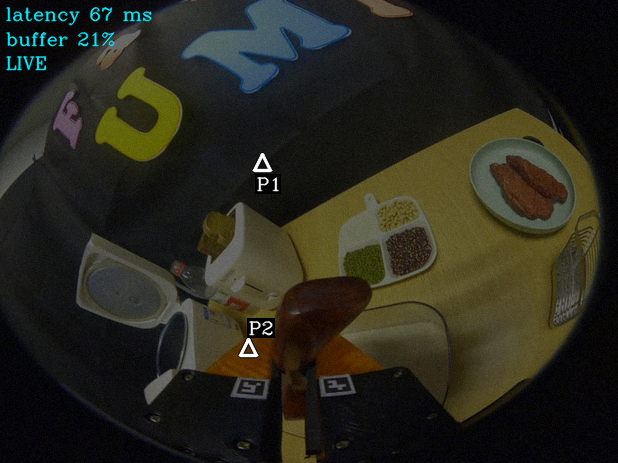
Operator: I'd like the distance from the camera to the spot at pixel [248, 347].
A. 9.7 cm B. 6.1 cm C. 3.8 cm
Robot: A
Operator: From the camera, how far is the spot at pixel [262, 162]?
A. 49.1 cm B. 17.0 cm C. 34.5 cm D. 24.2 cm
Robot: A
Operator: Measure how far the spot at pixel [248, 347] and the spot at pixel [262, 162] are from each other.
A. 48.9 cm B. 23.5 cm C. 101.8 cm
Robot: A
